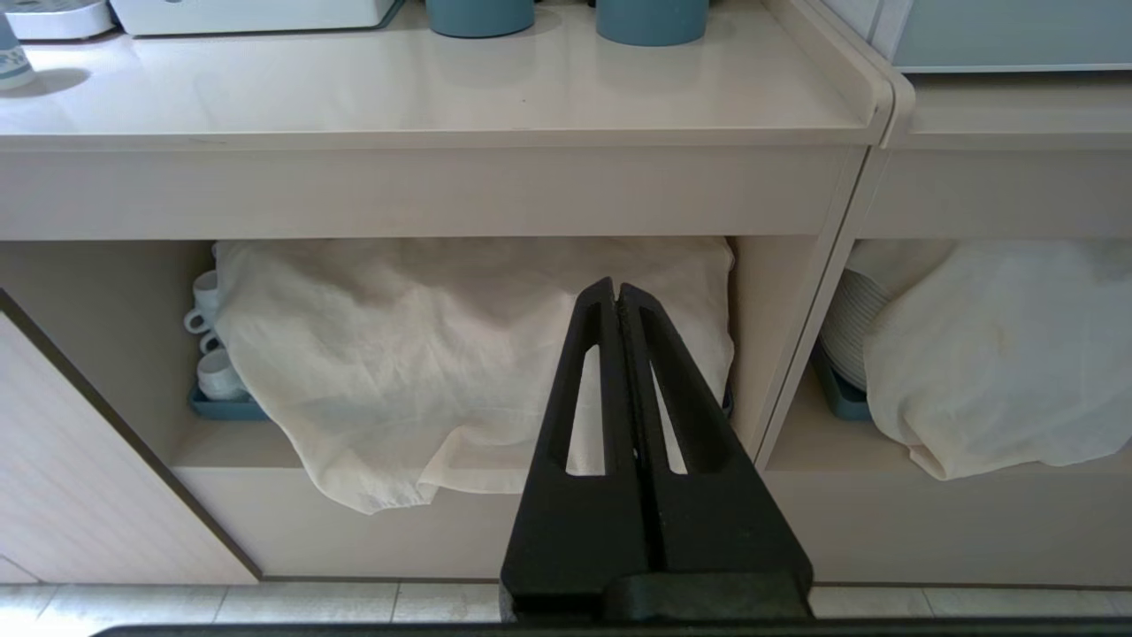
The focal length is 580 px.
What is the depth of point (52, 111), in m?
0.494
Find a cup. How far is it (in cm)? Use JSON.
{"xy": [217, 379], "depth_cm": 83.2}
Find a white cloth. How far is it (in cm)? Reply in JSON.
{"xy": [394, 334], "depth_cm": 76.5}
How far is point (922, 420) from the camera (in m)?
0.793
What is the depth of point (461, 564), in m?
1.008
